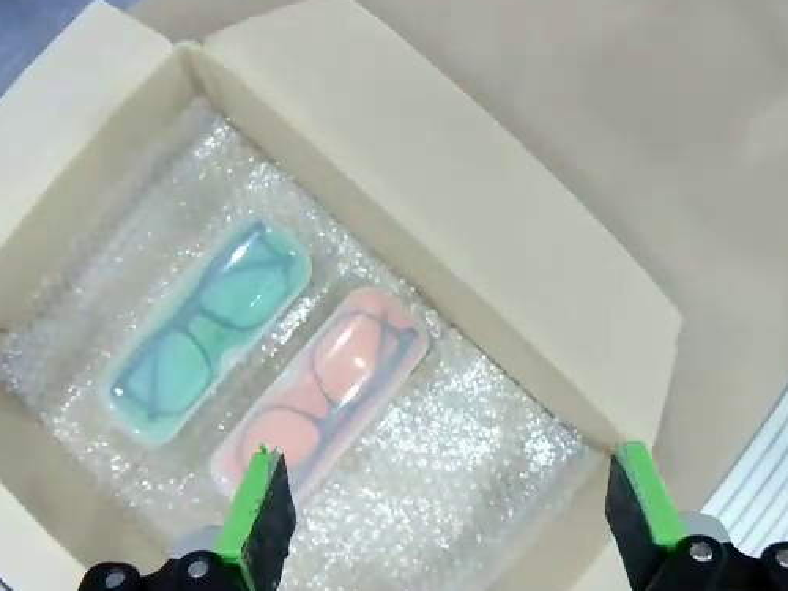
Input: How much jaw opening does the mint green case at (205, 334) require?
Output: 5 cm
